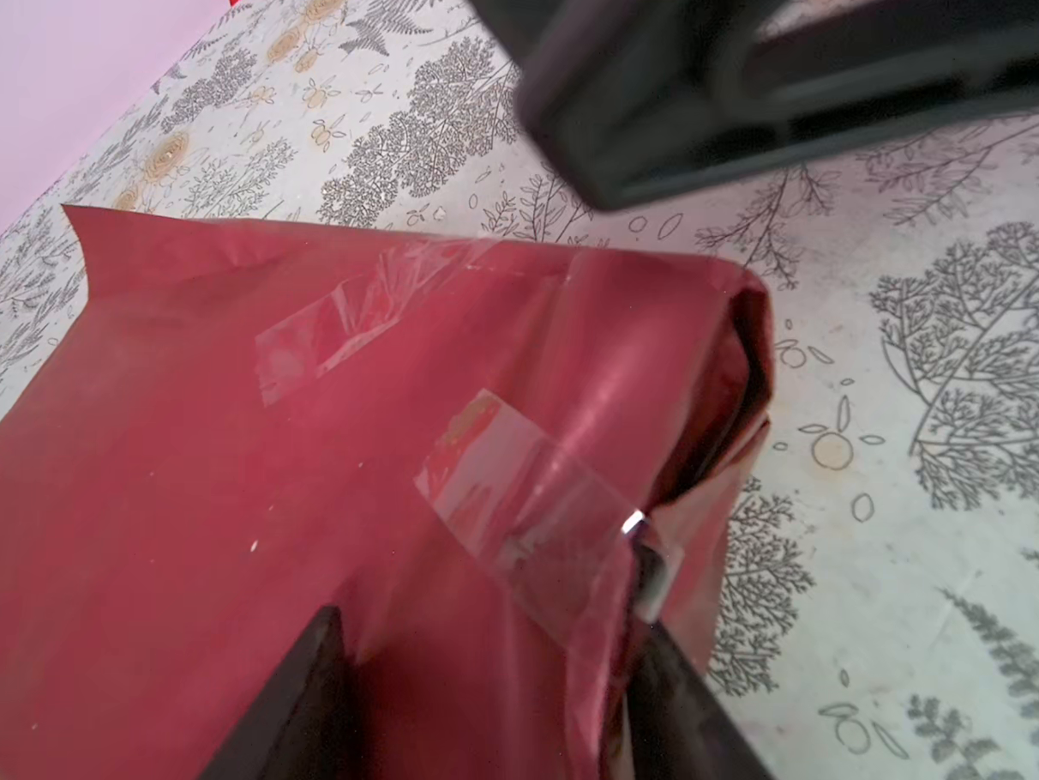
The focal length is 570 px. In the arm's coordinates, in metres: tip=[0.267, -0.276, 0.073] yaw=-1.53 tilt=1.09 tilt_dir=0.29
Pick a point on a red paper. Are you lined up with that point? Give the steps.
Red paper: pixel (195, 489)
Going straight down, the gripper lands at: (483, 642)
Offset right in the image ≈ -0.066 m
Offset up in the image ≈ 0.031 m
Image right, in the arm's axes = (cos(yaw), sin(yaw)) = (cos(-1.53), sin(-1.53)) = (0.041, -0.999)
Image up, in the arm's axes = (-sin(yaw), cos(yaw)) = (0.999, 0.041)
Move = offset right × image right + offset up × image up = -0.066 × (0.041, -0.999) + 0.031 × (0.999, 0.041) = (0.028, 0.067) m
Goal = tip + move = (0.267, -0.276) + (0.028, 0.067) = (0.295, -0.209) m
Length of the move = √(0.028² + 0.067²) = 0.073 m
Lined up (within 0.02 m)? 0.073 ≥ 0.02, so no
